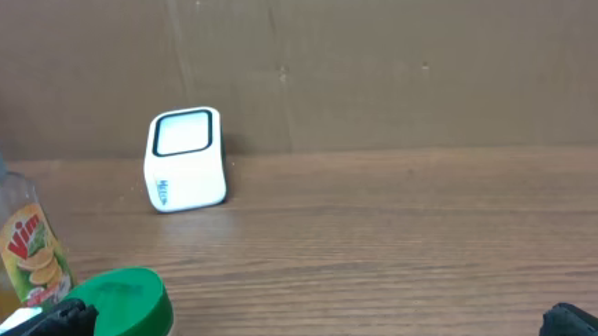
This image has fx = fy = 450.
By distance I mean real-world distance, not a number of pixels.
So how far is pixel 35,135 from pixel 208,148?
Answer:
approximately 40.1 centimetres
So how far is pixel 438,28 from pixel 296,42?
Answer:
approximately 18.0 centimetres
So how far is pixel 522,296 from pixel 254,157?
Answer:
approximately 41.6 centimetres
